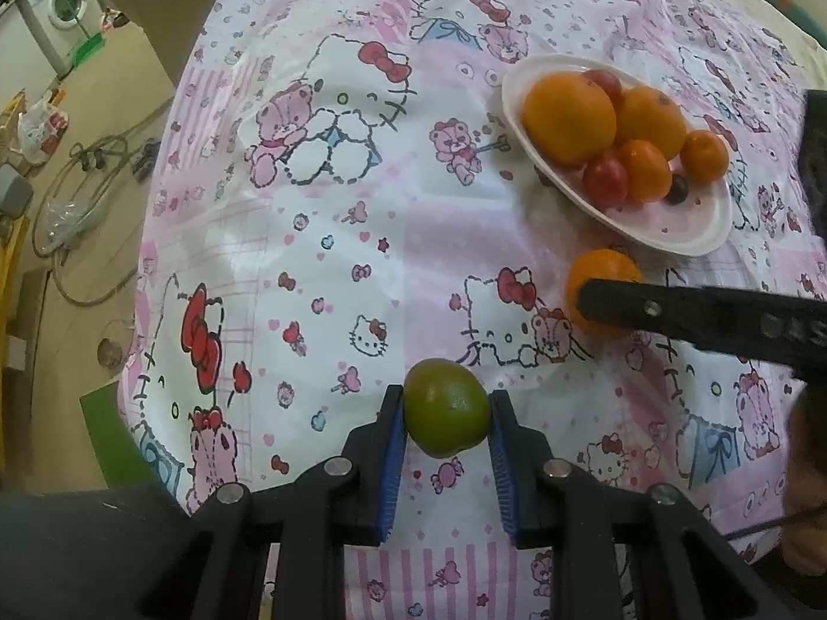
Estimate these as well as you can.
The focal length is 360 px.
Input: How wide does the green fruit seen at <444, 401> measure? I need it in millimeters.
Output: roughly 26mm
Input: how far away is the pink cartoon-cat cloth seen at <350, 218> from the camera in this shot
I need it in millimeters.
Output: roughly 174mm
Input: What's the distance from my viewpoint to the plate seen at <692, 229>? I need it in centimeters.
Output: roughly 20.9cm
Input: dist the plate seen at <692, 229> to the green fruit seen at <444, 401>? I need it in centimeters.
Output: roughly 22.1cm
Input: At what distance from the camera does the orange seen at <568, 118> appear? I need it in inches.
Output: roughly 7.1in
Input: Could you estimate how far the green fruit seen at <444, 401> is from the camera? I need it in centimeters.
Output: roughly 10.4cm
